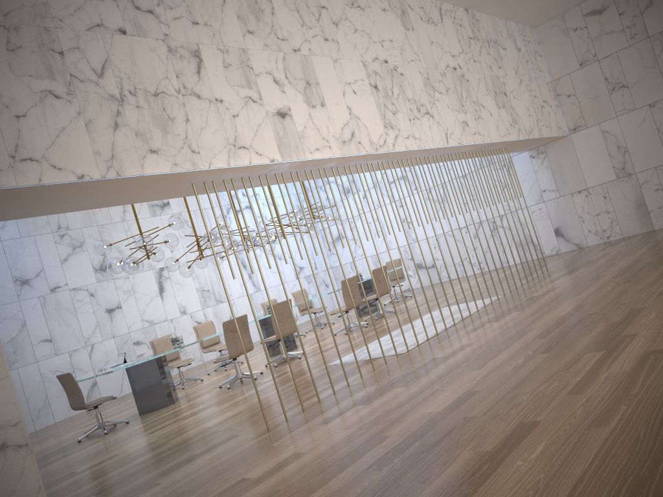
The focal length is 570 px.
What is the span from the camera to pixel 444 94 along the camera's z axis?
892 centimetres

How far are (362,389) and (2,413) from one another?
11.0 feet

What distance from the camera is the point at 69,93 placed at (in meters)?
4.47

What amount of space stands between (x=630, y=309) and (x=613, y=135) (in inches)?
301

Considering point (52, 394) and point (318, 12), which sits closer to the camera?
point (318, 12)

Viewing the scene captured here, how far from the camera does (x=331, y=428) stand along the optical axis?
4837 mm

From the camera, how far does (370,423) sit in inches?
182

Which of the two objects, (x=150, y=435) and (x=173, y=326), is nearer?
(x=150, y=435)

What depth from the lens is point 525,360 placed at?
5047 millimetres

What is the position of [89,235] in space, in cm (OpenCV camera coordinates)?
(-533, -28, 1266)

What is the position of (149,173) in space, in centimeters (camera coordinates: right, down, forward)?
(-152, -63, 481)

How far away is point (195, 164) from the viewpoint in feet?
17.0

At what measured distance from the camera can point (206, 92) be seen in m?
5.48

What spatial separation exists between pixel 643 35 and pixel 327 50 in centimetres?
788

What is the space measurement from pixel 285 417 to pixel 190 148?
2.69 metres

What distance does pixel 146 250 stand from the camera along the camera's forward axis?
8961 millimetres

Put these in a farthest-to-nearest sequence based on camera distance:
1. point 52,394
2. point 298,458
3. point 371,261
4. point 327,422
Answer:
point 371,261, point 52,394, point 327,422, point 298,458

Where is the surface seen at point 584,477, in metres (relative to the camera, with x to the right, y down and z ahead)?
(1.19, 1.08, 2.70)

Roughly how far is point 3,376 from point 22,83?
2120 mm

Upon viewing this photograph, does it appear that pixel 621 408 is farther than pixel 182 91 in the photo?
No

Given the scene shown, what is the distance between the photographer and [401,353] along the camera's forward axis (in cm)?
715

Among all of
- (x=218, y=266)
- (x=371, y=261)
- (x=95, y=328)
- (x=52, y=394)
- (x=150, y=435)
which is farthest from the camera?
(x=371, y=261)

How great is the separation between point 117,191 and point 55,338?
25.8ft
